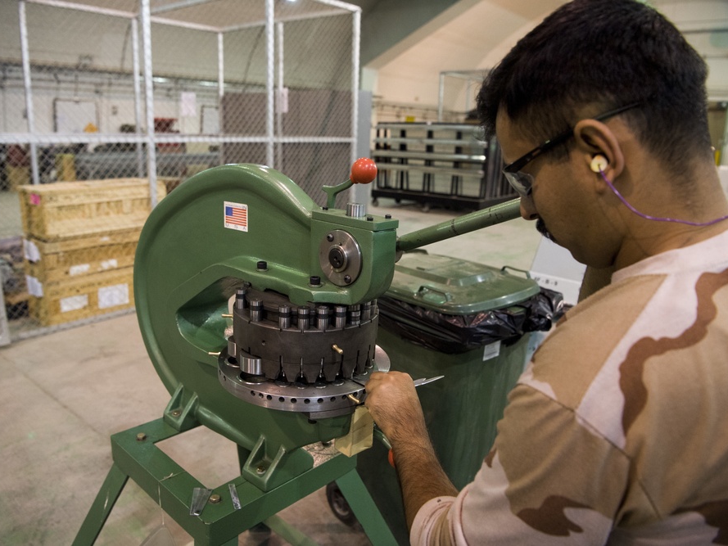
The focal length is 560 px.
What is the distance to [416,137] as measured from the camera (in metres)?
8.87

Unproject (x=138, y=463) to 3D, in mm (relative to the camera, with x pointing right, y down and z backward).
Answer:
(-557, 471, -1368)

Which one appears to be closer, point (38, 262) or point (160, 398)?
point (160, 398)

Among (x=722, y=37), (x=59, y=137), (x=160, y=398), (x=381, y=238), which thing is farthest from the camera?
(x=722, y=37)

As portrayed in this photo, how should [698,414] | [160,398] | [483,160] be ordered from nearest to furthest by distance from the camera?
[698,414] < [160,398] < [483,160]

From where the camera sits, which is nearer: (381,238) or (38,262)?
(381,238)

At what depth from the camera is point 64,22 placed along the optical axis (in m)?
9.54

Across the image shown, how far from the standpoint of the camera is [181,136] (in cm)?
419

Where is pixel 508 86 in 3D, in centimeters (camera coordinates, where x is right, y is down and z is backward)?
(21, -28, -84)

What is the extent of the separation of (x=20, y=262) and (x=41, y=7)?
6430 millimetres

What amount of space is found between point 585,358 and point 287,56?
42.5 ft

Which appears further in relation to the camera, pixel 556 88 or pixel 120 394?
pixel 120 394

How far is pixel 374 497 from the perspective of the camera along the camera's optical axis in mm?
2071

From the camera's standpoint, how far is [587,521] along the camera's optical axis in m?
0.70

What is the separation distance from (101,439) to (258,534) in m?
1.01

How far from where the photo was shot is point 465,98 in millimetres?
16461

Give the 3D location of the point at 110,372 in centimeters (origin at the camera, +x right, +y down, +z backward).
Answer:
(-148, 58, -322)

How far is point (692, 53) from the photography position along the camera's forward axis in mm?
776

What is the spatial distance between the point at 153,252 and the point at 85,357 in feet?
7.73

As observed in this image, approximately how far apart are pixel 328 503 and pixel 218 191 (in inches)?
58.3

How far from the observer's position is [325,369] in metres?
1.17

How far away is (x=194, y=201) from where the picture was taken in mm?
1328

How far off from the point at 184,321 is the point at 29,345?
2714 mm
